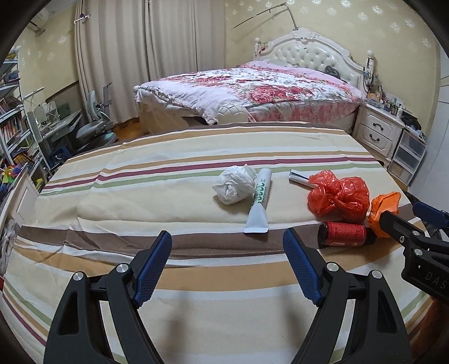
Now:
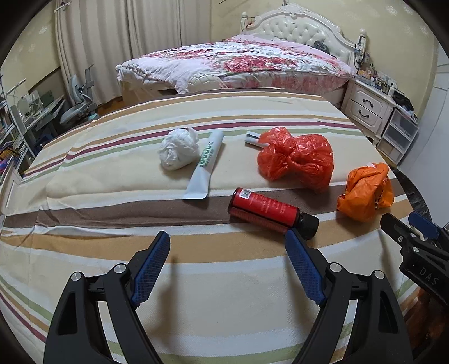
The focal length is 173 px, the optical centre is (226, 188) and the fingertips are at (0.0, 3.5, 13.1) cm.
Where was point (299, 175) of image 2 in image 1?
[343, 211]
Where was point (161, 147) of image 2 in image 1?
[219, 182]
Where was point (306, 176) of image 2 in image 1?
[349, 212]
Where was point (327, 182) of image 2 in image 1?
[364, 217]
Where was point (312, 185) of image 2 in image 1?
[353, 220]
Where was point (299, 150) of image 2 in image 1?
[345, 191]
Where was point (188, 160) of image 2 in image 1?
[244, 196]
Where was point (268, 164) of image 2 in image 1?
[318, 203]
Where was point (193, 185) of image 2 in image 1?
[253, 220]
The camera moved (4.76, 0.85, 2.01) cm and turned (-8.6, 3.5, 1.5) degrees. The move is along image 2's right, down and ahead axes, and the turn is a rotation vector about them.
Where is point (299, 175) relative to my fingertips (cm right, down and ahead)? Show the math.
In image 1: (343, 211)
Lens distortion: too large to triangulate
Estimated depth ≈ 14.4 cm
Right of the camera ≈ 6.4 cm
Down from the camera ≈ -1.1 cm
Offset = (right, down, depth) - fingertips = (6.4, -1.1, 14.4) - (0.0, 3.5, 13.1) = (6.4, -4.6, 1.3) cm
Between the fingers? no
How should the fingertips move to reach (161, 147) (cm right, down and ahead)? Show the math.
In image 1: (219, 182)
Lens distortion: too large to triangulate
Estimated depth ≈ 16.5 cm
Right of the camera ≈ -6.7 cm
Down from the camera ≈ -4.2 cm
Offset = (right, down, depth) - fingertips = (-6.7, -4.2, 16.5) - (0.0, 3.5, 13.1) = (-6.7, -7.7, 3.4) cm
Between the fingers? no
